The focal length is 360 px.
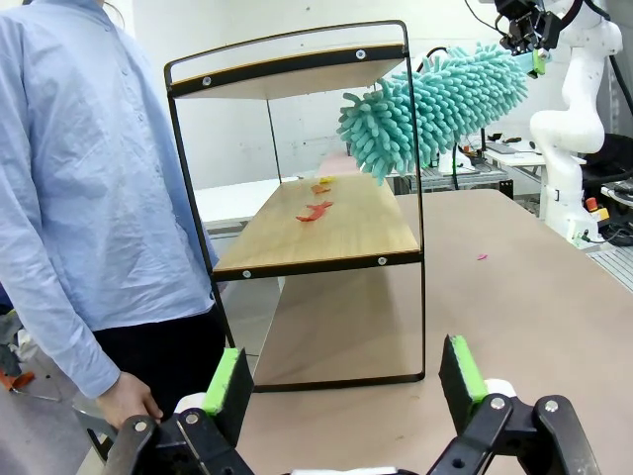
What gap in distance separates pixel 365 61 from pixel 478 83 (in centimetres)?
19.2

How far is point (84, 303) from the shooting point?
1.351ft

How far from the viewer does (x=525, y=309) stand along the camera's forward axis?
0.46 metres

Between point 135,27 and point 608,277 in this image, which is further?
point 135,27

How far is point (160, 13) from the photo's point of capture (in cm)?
184.7

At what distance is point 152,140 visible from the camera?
51.0 cm

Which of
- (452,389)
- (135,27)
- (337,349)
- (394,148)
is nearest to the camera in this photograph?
(452,389)

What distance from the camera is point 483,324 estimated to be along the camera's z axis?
450 millimetres

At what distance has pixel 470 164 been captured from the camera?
77.56 inches

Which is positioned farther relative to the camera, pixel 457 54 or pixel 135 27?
pixel 135 27

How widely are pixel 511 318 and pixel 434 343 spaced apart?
12.8 centimetres

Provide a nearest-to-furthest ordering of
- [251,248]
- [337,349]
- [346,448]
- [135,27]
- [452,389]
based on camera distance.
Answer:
1. [452,389]
2. [346,448]
3. [251,248]
4. [337,349]
5. [135,27]

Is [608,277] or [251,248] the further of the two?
[608,277]

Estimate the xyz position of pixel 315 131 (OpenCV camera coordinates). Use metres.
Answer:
(-0.020, -1.145, 3.559)

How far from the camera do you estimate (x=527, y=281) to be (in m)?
0.53

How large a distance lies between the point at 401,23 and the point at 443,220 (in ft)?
2.16

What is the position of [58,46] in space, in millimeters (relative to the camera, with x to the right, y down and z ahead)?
(-345, -263, 336)

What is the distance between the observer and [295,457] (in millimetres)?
301

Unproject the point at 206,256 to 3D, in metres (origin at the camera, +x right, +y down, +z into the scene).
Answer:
(-0.106, 0.013, 0.333)

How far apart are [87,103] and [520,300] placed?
0.68 m

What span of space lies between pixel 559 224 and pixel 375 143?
0.81 m

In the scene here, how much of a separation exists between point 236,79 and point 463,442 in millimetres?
288

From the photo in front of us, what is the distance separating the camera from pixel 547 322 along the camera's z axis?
422 millimetres
